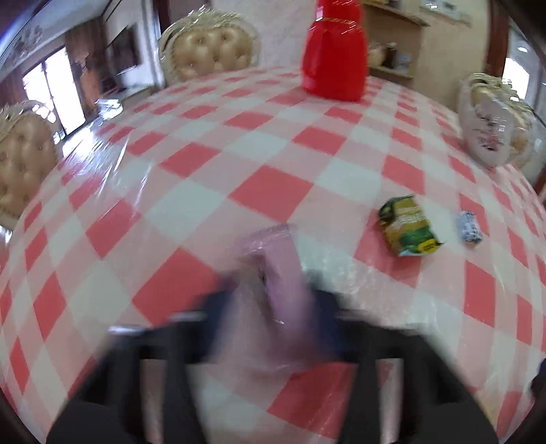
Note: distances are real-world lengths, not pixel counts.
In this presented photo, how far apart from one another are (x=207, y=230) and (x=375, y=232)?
0.430 feet

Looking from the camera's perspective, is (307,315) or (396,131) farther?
(396,131)

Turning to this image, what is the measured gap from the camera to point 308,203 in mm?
172

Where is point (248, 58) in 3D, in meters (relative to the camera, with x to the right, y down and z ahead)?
(-0.122, -0.875, 0.853)

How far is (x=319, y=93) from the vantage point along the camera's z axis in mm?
349

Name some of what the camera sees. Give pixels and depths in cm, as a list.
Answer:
- pink snack packet (278, 270): 11.0 cm
- checked-cloth table (273, 191): 18.1 cm

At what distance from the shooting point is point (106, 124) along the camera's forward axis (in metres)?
0.356

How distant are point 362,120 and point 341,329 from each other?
12.82 inches

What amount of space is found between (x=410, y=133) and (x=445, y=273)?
10.42 inches

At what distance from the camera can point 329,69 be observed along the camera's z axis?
0.983 feet

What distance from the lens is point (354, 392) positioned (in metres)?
0.042

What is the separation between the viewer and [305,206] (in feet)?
0.557

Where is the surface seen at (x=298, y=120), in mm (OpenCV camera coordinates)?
(38, -150, 276)

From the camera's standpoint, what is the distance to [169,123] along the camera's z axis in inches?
11.47

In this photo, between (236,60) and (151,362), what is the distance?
1.182 meters

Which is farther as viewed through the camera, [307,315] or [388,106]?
[388,106]

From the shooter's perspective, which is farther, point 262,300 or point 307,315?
point 262,300

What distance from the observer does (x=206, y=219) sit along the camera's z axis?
16.2cm
